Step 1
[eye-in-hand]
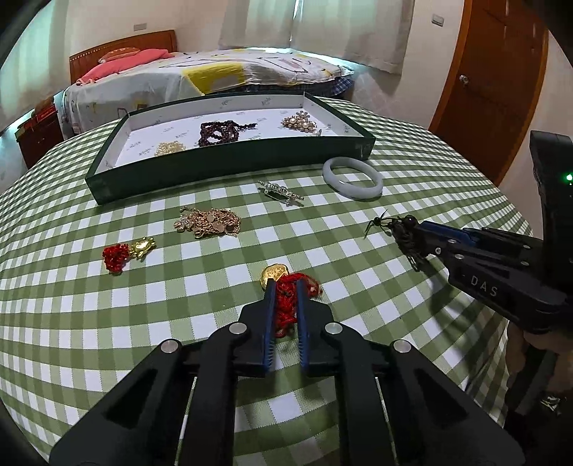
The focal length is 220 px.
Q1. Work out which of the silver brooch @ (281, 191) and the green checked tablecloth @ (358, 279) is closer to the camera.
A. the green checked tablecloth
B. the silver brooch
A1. A. the green checked tablecloth

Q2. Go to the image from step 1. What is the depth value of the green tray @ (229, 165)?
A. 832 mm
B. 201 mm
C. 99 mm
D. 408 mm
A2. B. 201 mm

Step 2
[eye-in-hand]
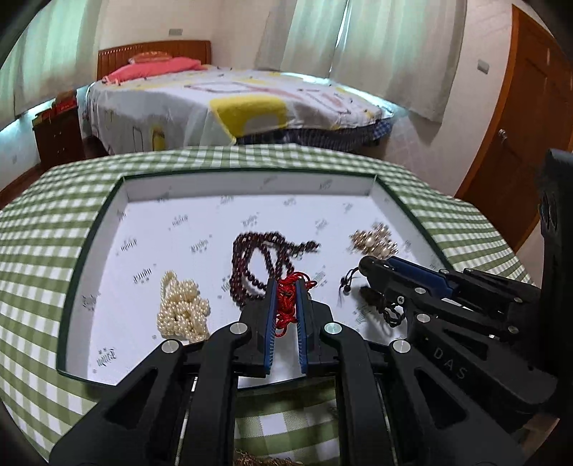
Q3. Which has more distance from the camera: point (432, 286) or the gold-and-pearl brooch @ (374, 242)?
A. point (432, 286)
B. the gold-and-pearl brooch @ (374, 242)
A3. B. the gold-and-pearl brooch @ (374, 242)

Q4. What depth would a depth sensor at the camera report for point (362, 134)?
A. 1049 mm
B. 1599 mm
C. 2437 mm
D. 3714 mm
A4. A. 1049 mm

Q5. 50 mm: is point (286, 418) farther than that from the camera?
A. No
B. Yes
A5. B. Yes

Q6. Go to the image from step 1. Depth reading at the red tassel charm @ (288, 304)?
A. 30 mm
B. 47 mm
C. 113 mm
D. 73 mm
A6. C. 113 mm

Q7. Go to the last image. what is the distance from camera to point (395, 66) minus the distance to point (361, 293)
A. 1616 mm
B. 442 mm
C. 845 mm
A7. C. 845 mm

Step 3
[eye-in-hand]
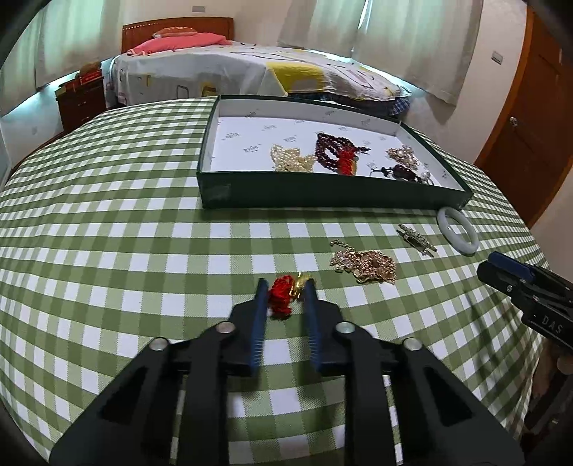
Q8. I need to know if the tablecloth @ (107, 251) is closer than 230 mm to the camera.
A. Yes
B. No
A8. A. Yes

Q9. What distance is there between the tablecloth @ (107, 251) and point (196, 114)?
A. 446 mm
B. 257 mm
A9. B. 257 mm

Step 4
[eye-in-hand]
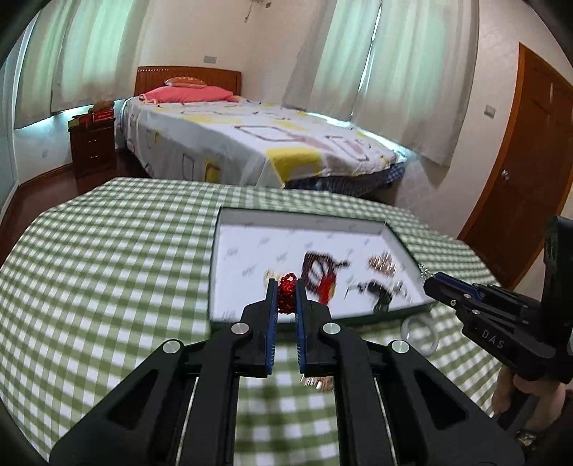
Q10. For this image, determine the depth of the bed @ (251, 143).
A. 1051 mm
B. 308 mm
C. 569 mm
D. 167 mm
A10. C. 569 mm

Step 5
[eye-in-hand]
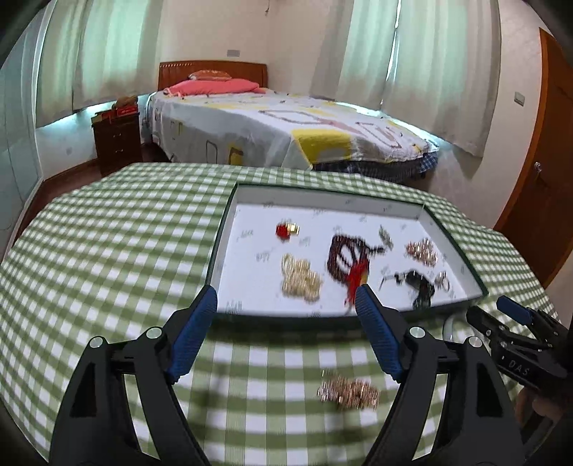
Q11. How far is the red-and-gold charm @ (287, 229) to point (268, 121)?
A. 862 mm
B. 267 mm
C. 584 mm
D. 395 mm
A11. D. 395 mm

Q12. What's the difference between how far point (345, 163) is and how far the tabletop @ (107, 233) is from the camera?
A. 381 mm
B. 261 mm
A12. A. 381 mm

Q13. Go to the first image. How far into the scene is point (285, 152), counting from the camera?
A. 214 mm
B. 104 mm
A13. A. 214 mm

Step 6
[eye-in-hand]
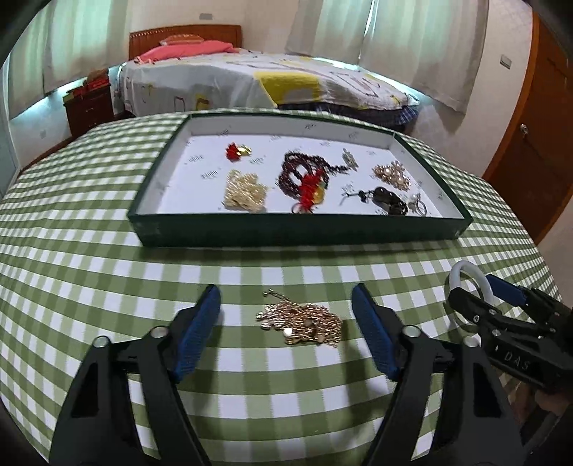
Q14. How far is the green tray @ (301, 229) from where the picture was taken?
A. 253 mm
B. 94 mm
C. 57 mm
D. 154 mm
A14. D. 154 mm

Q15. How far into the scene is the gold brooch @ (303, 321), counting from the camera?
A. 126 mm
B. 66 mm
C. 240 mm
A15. A. 126 mm

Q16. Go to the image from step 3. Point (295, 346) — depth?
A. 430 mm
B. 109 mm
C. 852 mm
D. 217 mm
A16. B. 109 mm

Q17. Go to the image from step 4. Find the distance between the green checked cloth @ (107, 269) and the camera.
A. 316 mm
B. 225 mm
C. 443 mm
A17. B. 225 mm

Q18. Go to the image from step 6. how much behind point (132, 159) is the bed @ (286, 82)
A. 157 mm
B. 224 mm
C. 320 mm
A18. B. 224 mm

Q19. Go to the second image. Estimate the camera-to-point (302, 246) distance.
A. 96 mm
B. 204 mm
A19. B. 204 mm

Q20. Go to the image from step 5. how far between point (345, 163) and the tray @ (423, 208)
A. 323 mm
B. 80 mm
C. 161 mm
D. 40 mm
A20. A. 323 mm

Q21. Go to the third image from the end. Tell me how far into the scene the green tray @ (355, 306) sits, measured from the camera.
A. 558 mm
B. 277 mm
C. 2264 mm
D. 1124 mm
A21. B. 277 mm

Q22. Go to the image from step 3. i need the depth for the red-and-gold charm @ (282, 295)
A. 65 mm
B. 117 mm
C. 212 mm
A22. B. 117 mm

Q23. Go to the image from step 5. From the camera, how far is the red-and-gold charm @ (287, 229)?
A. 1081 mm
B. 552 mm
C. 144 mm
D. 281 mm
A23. D. 281 mm

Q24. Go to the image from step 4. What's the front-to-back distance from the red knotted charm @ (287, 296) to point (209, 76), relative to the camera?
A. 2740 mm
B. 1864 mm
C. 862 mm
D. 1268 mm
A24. B. 1864 mm

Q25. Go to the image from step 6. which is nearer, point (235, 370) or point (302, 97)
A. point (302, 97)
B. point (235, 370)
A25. B. point (235, 370)

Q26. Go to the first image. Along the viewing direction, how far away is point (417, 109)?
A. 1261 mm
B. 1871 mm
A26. A. 1261 mm

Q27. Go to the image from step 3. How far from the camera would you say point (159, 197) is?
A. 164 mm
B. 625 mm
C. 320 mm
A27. A. 164 mm

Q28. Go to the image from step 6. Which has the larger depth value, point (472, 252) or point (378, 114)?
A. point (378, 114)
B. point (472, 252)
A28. A. point (378, 114)

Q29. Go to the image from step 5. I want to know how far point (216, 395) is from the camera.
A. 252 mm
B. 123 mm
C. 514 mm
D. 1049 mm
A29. B. 123 mm

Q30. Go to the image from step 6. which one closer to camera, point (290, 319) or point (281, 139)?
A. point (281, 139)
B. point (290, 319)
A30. B. point (290, 319)

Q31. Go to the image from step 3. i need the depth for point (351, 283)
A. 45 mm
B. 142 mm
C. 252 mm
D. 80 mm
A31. B. 142 mm

